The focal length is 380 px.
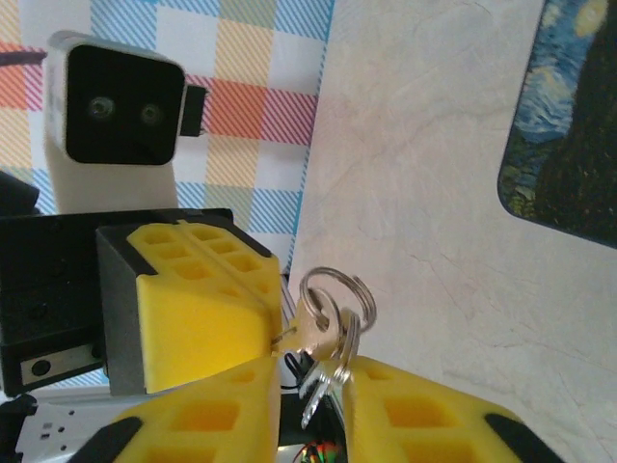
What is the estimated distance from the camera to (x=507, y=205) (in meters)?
0.146

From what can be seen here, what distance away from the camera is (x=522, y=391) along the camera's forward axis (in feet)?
0.722

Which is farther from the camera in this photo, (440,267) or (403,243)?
(403,243)

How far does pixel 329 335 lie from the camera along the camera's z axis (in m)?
0.090

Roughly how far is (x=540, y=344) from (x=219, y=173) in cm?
55.7

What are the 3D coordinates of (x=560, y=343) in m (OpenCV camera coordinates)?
(0.137, 0.059, 0.200)

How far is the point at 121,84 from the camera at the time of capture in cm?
13.7

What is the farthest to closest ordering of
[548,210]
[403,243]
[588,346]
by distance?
[403,243]
[588,346]
[548,210]

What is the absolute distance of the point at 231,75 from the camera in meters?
0.607

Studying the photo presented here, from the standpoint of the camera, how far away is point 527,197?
137 mm

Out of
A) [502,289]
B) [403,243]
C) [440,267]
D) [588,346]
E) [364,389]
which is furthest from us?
[403,243]

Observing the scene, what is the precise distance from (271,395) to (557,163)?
118 millimetres

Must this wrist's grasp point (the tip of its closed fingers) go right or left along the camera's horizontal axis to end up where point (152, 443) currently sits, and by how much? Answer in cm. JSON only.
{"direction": "left", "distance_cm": 2.5}

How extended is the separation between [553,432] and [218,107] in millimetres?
590

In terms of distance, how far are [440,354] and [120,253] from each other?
10.01 inches

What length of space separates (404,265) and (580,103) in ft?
0.775

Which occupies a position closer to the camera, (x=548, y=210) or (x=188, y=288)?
(x=188, y=288)

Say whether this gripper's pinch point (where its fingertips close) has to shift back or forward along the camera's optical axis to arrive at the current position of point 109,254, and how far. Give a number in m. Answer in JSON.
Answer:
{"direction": "forward", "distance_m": 0.028}

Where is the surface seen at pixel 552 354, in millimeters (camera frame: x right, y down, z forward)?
(135, 66, 203)

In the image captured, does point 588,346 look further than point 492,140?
No

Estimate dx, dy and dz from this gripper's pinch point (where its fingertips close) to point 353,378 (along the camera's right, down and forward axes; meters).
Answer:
(0.009, -0.005, -0.015)

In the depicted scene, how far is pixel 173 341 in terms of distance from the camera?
0.105 metres

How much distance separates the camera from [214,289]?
0.354 feet

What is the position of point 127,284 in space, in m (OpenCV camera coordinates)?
(-0.052, 0.015, 0.111)

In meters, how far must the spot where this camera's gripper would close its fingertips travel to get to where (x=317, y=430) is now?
0.443

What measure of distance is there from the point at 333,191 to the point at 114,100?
1.311ft

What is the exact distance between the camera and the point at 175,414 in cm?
6.6
